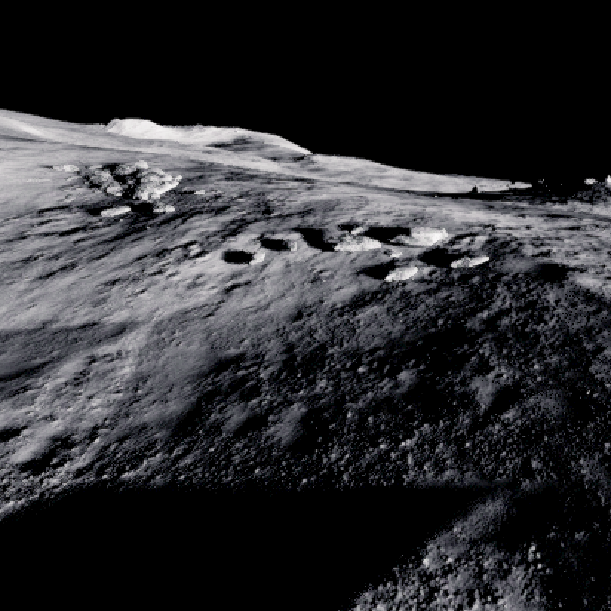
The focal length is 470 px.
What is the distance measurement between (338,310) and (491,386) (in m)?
3.97

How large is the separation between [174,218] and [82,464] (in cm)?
1098

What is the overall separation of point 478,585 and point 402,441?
239 centimetres

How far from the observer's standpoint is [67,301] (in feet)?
40.0

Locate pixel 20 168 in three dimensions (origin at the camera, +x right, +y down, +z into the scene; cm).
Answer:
(-1453, -699, 2269)

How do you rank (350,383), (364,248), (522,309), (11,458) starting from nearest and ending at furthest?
(11,458)
(350,383)
(522,309)
(364,248)

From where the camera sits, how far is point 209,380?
365 inches

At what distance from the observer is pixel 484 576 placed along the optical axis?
5.48 meters

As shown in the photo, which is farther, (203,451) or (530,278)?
(530,278)

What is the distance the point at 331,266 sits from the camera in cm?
1362

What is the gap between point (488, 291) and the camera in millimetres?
11931

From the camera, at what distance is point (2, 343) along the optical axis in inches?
418

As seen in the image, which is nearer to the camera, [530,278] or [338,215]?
[530,278]

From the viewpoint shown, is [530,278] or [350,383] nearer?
[350,383]

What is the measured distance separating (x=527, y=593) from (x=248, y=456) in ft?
12.8

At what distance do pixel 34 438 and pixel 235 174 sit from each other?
19425 mm

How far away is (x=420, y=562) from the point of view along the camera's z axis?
554 cm

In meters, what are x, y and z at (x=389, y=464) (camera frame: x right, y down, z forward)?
(1.19, 2.31, 7.15)

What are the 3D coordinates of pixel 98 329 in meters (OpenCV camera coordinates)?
(-5.04, 0.58, 11.14)

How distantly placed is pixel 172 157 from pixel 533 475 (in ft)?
89.2

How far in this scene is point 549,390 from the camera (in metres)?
8.45

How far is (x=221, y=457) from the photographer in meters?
7.45

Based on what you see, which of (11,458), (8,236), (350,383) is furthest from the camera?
(8,236)
